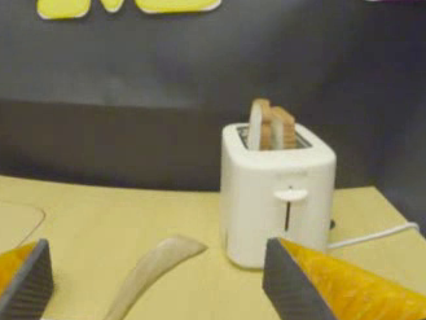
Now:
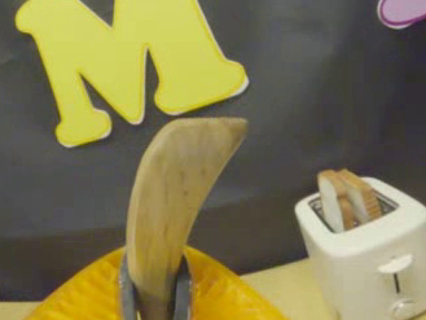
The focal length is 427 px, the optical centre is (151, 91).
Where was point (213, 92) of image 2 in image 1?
[187, 2]
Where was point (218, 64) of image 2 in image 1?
out of view
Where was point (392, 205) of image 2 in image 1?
[307, 144]
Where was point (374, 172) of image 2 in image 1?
[304, 123]
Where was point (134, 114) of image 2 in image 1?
[112, 2]
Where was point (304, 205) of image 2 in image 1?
[232, 128]
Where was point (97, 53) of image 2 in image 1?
out of view
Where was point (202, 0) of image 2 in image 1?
out of view
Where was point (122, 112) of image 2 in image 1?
out of view
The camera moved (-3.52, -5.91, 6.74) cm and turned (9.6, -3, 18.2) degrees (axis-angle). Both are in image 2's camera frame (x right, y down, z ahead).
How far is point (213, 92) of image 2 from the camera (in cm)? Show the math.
Match in image 1: (187, 2)
Lens distortion: too large to triangulate
Estimated depth: about 58.9 cm
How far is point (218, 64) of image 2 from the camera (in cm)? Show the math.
Match in image 1: out of view, so can't triangulate
Estimated depth: about 58.3 cm
